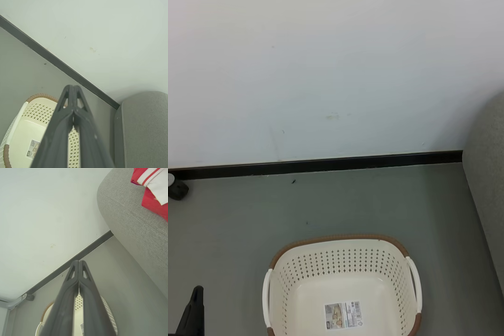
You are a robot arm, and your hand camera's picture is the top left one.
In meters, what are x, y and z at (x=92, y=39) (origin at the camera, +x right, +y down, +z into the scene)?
(0.036, -0.189, 0.626)

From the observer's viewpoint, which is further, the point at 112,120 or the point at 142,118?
the point at 112,120

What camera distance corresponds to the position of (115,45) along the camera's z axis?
24.94 inches

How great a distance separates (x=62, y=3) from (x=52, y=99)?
36.4 centimetres

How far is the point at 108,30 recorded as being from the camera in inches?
23.21

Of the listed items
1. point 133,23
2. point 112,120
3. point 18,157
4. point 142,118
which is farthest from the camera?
point 112,120

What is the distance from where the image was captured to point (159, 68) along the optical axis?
2.241 ft

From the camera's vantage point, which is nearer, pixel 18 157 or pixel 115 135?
pixel 18 157

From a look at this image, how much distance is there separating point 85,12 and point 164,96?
51.3cm

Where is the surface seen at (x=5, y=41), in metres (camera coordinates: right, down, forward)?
(-0.344, -0.189, 0.607)

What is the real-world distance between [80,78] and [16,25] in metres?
0.403

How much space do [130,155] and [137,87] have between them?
343mm

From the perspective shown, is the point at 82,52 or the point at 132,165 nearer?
the point at 132,165

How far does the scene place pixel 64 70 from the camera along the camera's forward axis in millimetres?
759

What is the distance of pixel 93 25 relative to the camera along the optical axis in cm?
58.3

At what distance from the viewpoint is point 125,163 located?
0.588 m

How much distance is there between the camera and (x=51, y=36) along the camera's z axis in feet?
2.083

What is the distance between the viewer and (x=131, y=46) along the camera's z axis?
625 millimetres

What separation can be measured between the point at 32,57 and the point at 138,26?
0.475 metres

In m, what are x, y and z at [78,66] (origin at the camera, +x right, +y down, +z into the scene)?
(-0.026, -0.088, 0.735)

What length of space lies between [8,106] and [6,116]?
0.038 m

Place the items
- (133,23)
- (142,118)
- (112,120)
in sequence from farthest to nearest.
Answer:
(112,120)
(142,118)
(133,23)

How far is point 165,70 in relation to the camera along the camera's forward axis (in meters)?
0.686
